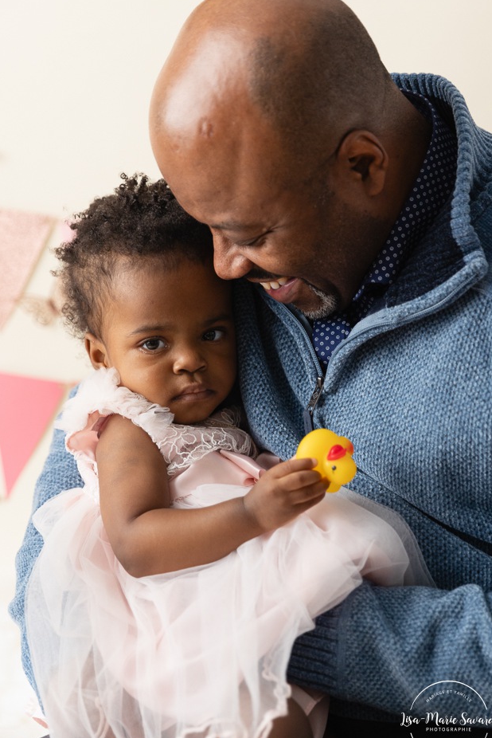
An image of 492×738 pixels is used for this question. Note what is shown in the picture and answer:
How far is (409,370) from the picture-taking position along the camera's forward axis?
4.08 ft

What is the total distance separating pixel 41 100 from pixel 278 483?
1.29 metres

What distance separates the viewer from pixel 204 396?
4.50ft

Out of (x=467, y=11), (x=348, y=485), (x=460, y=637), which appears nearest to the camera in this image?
(x=460, y=637)

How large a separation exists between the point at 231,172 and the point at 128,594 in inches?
22.3

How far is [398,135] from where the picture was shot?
1279mm

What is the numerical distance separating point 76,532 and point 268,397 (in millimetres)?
359

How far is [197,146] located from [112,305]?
0.30 metres

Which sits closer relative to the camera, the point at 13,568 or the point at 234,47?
the point at 234,47

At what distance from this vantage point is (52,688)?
1154mm

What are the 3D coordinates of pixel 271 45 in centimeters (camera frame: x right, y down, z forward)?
(3, -41, 114)

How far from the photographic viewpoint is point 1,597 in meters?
2.05

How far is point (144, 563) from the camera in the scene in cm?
115

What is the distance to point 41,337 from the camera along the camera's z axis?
213 centimetres

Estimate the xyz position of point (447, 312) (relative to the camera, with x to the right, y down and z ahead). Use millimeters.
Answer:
(272, -77, 1217)

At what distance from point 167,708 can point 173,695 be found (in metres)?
0.02

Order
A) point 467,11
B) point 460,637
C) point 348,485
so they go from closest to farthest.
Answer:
1. point 460,637
2. point 348,485
3. point 467,11

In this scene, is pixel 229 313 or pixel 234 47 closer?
pixel 234 47

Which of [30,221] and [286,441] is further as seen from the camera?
[30,221]

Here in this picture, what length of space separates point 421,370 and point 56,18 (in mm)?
1234

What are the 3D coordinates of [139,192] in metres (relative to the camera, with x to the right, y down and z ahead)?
(-0.17, -0.27, 1.40)

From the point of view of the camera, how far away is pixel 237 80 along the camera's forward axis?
1.14 metres

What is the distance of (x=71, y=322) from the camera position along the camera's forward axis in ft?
4.99
